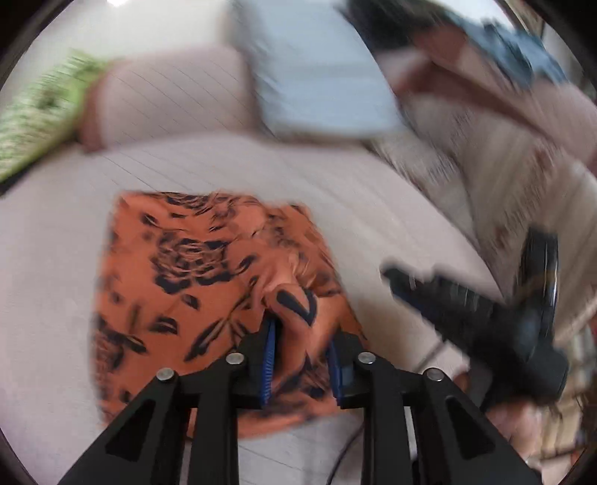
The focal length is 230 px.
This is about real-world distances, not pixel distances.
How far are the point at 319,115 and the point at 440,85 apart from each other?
16.61 inches

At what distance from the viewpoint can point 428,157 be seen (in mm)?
445

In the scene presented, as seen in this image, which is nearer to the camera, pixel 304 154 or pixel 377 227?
pixel 377 227

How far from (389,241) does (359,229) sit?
0.188ft

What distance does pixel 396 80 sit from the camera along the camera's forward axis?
0.456 meters

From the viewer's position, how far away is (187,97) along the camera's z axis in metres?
0.381

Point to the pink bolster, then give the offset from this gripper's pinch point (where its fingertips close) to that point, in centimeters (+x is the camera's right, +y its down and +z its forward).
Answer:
[164,101], offset (-30.1, -38.8, 23.5)

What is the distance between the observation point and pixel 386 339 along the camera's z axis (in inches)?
10.38

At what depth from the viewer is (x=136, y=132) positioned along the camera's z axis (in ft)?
1.253

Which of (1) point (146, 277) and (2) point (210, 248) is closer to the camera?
(1) point (146, 277)

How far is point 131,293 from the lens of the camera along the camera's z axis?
15.7 cm

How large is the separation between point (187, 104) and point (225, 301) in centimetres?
47.7

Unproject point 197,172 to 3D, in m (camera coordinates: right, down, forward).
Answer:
(-0.185, -0.156, 0.376)

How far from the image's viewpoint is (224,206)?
0.252m

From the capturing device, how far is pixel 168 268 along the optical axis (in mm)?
183

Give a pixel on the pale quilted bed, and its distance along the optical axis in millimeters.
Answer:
[336, 194], 425 millimeters

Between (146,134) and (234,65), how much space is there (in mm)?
263

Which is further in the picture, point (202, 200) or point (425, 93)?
point (425, 93)

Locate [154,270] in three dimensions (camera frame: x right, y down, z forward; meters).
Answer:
(-0.128, 0.012, 0.177)
